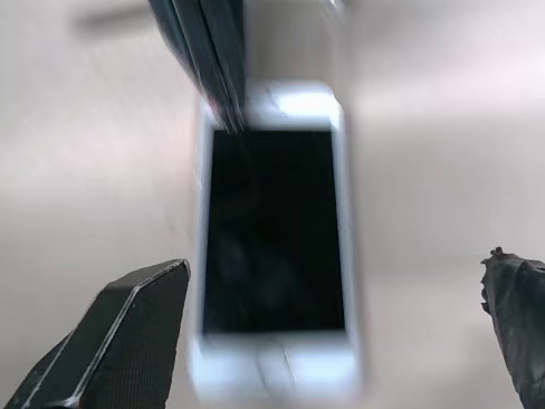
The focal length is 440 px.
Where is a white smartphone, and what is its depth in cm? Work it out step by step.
Location: (274, 336)
Opposite edges: (270, 83), (276, 397)
Apparent size = sqrt((276 - 270)^2 + (397 - 83)^2) = 314 px
Actual size: about 12.2 cm
Distance = focal length * actual size / apparent size = 440 * 12.2 / 314 = 17.1 cm
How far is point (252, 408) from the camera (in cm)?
15.2
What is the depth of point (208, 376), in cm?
15.4
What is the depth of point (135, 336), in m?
0.07
